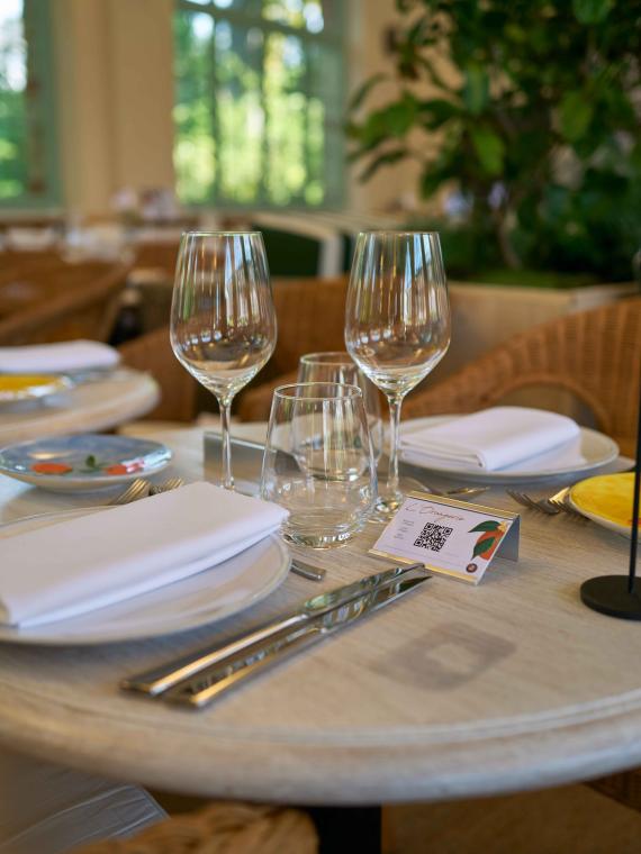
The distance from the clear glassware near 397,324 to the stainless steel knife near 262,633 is 32 cm.
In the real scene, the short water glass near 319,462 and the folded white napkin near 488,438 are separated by 29 cm, point to point.
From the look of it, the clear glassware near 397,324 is 117 cm from the camera.
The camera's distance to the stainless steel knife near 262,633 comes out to 96 cm.
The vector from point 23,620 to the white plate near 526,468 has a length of 52 cm.
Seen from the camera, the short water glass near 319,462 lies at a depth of 107 cm.
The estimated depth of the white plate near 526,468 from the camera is 129 cm.
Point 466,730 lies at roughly 87 cm from the camera.
